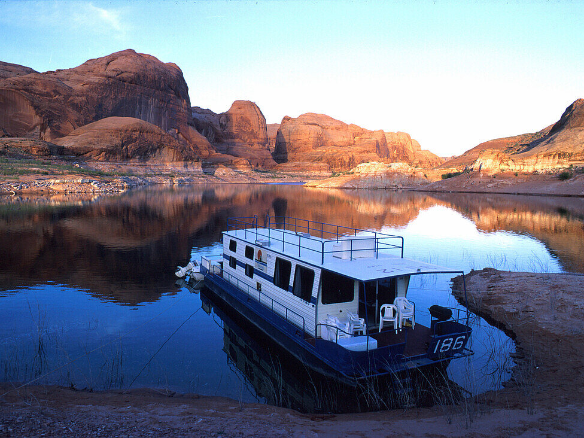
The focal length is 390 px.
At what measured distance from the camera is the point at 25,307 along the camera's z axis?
14359 millimetres

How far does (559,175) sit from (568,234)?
54516mm

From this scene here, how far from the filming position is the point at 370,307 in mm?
10741

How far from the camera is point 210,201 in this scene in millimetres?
57812

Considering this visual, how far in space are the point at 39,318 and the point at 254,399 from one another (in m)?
8.79

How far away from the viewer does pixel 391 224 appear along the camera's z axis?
124 ft

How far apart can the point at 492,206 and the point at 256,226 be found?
50.4m

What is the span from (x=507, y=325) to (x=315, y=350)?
24.6 feet

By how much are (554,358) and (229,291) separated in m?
10.6

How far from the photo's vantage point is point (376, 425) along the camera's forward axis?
23.9 ft

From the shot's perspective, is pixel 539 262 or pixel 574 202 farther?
pixel 574 202

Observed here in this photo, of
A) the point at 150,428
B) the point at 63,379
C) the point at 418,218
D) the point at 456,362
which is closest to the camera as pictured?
the point at 150,428

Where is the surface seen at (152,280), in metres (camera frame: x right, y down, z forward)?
(-6.83, 3.04, 18.70)

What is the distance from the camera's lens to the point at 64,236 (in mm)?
27615

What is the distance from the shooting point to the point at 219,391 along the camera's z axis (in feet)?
31.1

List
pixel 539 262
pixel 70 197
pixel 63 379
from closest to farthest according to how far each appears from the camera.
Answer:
1. pixel 63 379
2. pixel 539 262
3. pixel 70 197

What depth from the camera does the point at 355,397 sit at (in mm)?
9277

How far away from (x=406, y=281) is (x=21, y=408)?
9.10 metres

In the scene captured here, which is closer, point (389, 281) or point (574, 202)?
point (389, 281)

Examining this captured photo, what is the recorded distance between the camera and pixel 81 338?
1189 centimetres

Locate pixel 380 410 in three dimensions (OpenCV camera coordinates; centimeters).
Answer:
(200, 432, 881)

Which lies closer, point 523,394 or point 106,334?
point 523,394

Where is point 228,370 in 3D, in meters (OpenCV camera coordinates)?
(-1.76, 4.20, 10.67)
